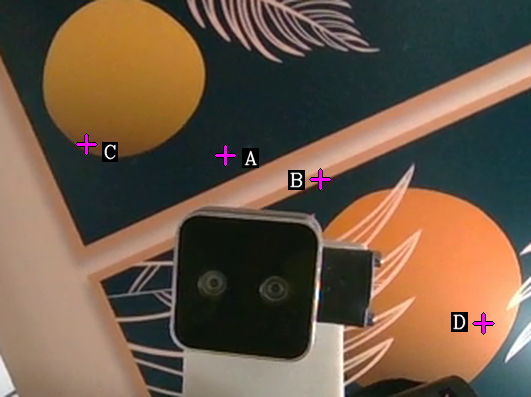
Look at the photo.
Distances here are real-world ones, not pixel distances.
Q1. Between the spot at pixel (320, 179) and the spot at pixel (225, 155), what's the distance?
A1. About 105 millimeters.

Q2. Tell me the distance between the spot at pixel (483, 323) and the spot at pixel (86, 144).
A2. I get 473 millimeters.

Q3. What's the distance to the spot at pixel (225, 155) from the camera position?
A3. The spot at pixel (225, 155) sits about 708 millimeters away.

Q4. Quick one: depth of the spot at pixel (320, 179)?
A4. It's about 709 millimeters away.

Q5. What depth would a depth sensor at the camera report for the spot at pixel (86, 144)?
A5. Depth: 703 millimeters.

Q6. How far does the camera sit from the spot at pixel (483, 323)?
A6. It's about 704 millimeters away.

